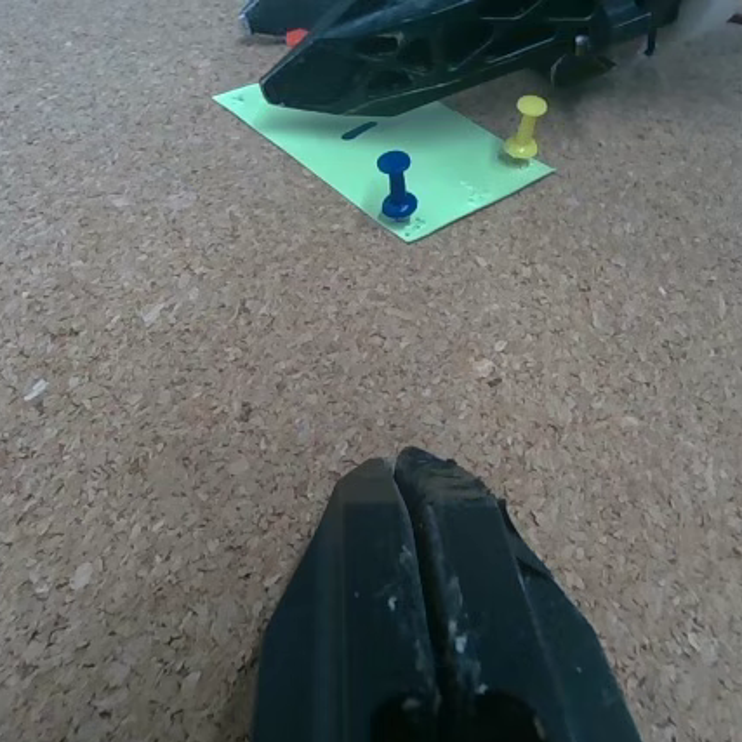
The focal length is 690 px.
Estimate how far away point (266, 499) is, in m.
0.105
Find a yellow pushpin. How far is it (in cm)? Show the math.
Pixel: (529, 127)
Endpoints: (518, 158), (532, 94)
Apparent size = sqrt((532 - 518)**2 + (158 - 94)**2) = 66 px
Actual size ~ 1.5 cm
Depth = focal length * actual size / apparent size = 690 * 1.5 / 66 = 15.7 cm
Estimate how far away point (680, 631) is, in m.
0.096
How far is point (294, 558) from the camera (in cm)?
9.9
